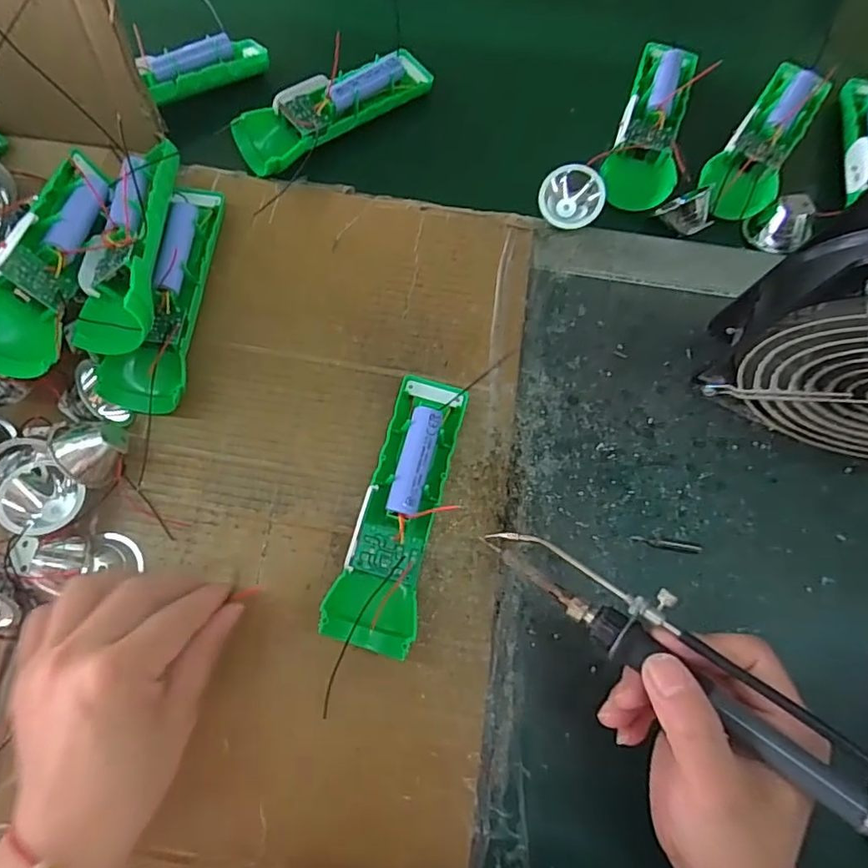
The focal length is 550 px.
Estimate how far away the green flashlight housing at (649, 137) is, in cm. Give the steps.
Opposite edges: (684, 49), (624, 211)
Real size ≈ 12.9 cm
Apparent size = √((684 − 624)² + (211 − 49)²) = 173 px
Depth = focal length × real size / apparent size = 550 × 12.9 / 173 = 41.0 cm
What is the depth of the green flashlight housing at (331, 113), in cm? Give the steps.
Opposite edges: (239, 154), (416, 59)
Real size ≈ 15.5 cm
Apparent size = √((416 − 239)² + (154 − 59)²) = 201 px
Depth = focal length × real size / apparent size = 550 × 15.5 / 201 = 42.4 cm
